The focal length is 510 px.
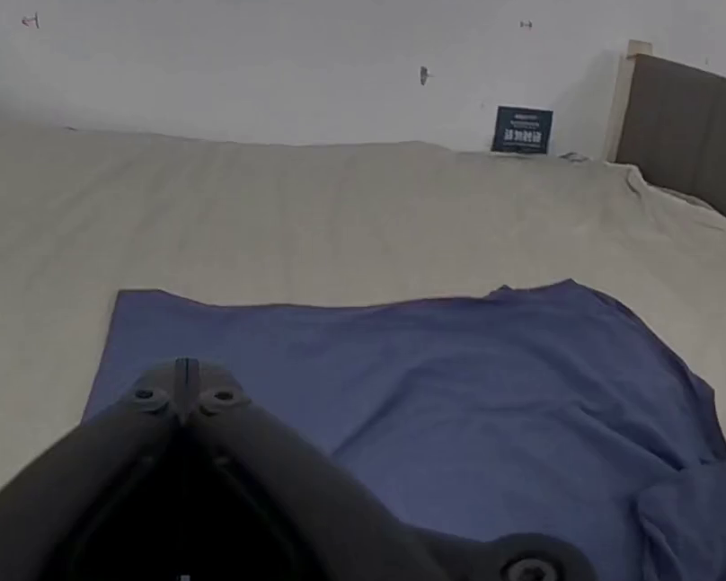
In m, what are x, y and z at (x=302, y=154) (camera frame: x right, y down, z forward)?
(-0.124, -0.285, 1.049)

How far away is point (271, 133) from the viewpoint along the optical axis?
1.169 m

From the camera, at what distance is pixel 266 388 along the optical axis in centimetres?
47.0

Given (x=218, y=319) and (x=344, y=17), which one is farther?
(x=344, y=17)

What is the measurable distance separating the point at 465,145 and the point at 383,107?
0.825 ft

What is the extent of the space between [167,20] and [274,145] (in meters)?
0.387

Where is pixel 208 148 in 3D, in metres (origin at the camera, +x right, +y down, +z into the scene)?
(-0.317, -0.293, 0.997)

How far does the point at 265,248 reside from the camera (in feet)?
2.239

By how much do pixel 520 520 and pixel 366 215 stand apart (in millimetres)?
547

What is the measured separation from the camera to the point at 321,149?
1.107 meters

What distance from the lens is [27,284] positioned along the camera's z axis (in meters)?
0.494

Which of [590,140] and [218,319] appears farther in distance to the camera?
[590,140]

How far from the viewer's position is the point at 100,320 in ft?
1.589

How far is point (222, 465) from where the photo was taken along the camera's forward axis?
0.273 feet

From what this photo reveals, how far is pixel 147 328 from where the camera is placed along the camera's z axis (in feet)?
1.610

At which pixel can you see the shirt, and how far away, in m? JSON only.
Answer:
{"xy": [489, 414], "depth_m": 0.501}

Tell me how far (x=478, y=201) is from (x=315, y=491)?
36.19 inches

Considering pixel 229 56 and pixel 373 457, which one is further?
pixel 229 56
